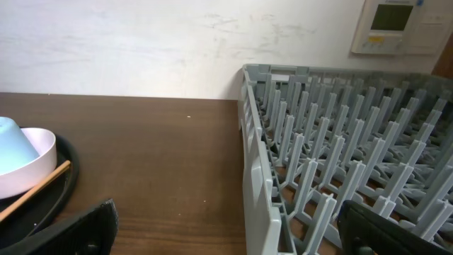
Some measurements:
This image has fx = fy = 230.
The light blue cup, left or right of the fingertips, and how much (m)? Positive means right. -0.278
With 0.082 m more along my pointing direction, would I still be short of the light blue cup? Yep.
